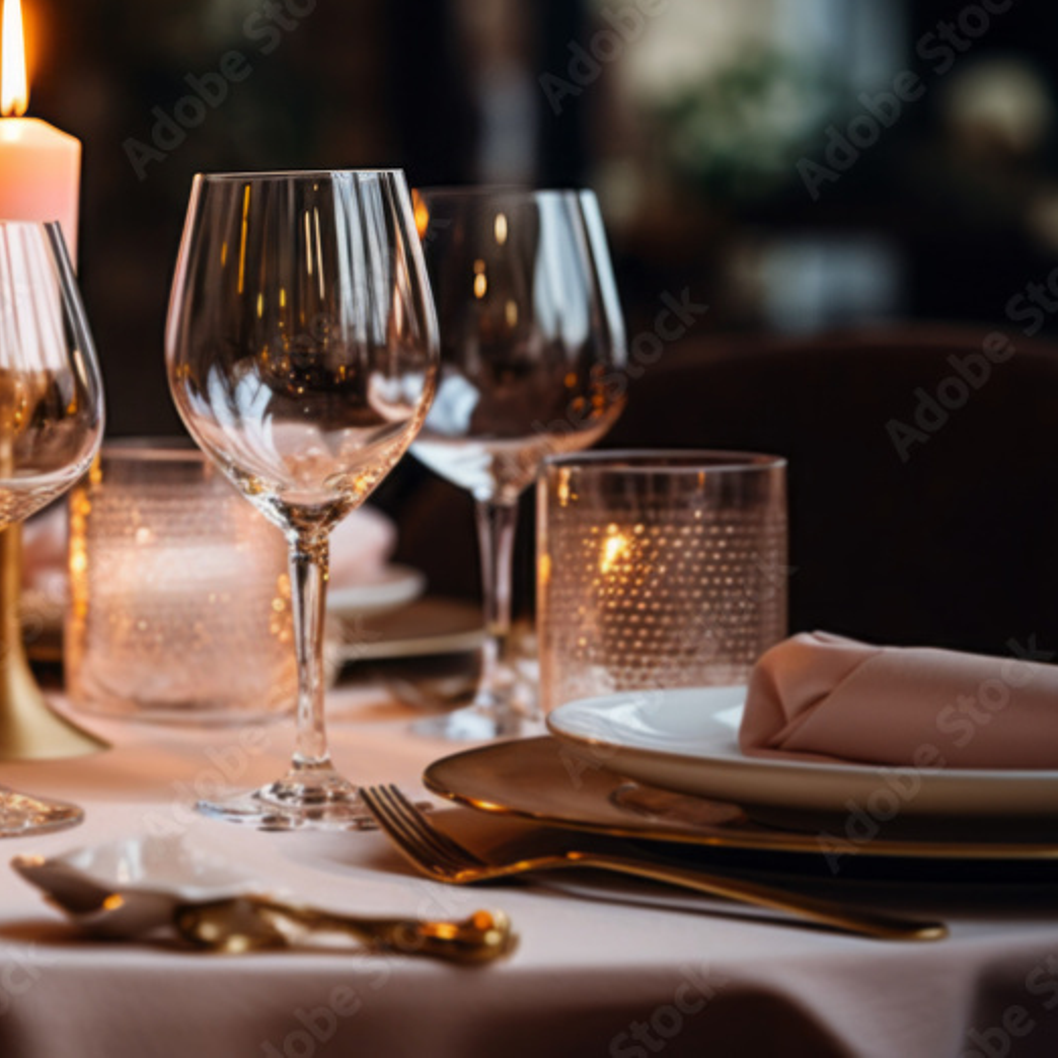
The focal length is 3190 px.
What does the wine glass at column 305, row 396 measure lengthwise? 0.214 m
How wide is the wine glass at column 305, row 396 where the fingers would close on it? 0.083 m
